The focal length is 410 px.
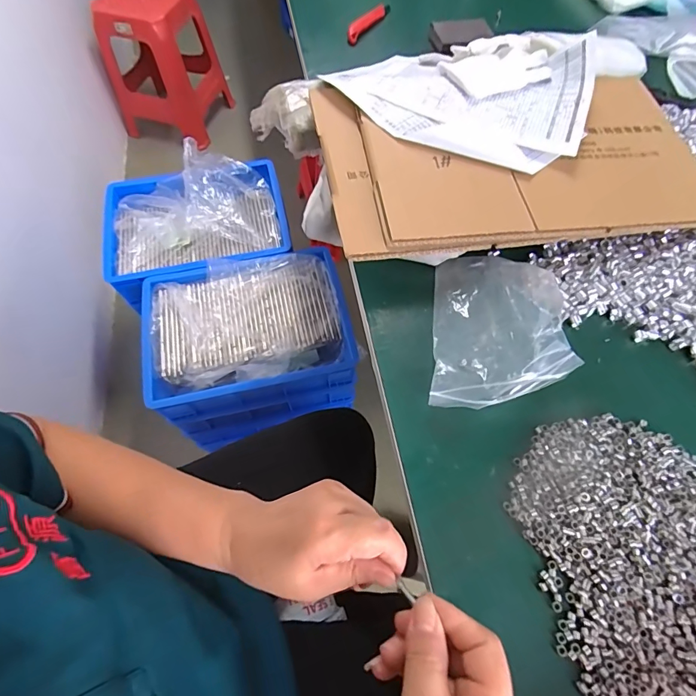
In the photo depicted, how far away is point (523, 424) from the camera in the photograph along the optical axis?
1.324ft

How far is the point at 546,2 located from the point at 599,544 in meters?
1.070

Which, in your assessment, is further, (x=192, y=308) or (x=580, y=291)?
(x=192, y=308)

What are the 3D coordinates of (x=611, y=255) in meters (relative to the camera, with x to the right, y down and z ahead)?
(0.315, -0.111, 0.492)

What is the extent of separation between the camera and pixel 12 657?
156mm

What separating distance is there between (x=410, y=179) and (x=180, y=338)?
0.574 meters

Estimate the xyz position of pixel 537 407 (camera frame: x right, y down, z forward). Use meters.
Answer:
(0.189, 0.060, 0.410)

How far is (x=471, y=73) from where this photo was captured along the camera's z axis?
0.553 meters

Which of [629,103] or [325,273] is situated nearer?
[629,103]

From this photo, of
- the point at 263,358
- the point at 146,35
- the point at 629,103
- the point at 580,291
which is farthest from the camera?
the point at 146,35

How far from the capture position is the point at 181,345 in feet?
2.726

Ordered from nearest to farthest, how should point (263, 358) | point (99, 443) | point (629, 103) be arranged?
1. point (99, 443)
2. point (629, 103)
3. point (263, 358)

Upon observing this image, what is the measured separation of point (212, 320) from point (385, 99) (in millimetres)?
539

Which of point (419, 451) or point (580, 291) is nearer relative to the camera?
point (419, 451)

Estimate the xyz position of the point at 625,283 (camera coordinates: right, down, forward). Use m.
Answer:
(0.318, -0.073, 0.473)

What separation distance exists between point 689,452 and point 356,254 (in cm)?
38.1

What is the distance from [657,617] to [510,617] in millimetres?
116

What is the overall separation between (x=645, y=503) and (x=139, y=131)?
206.1cm

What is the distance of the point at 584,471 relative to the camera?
1.244 feet

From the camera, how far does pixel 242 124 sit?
157.5cm

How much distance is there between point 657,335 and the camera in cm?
45.0

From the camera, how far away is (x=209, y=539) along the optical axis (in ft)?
0.972

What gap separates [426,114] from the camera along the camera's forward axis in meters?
0.525
